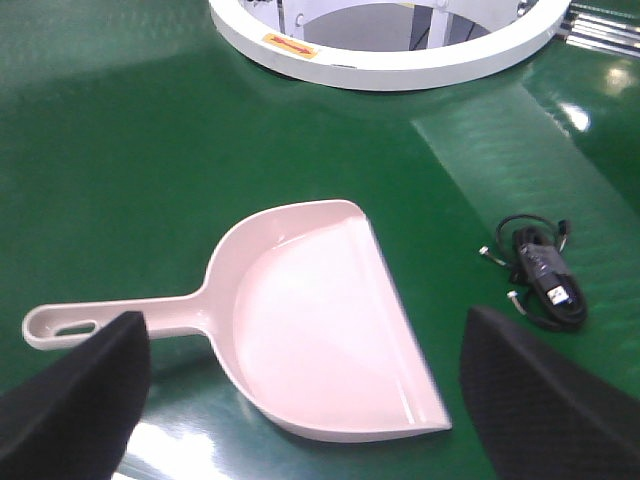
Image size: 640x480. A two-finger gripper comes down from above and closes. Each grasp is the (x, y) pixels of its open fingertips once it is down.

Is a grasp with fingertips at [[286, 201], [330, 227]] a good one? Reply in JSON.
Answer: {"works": false, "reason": "off_balance"}

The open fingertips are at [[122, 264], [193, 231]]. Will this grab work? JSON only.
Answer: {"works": false, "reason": "misses"}

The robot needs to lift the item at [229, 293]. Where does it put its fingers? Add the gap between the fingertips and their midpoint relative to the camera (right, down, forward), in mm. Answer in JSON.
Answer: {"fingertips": [[201, 261], [245, 295]], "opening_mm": 56, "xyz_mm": [-74, 53, 434]}

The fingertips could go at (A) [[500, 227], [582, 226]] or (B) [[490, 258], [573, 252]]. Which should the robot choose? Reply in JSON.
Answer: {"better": "B", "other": "slips"}

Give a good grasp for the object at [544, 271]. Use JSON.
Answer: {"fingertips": [[507, 281], [575, 274]]}

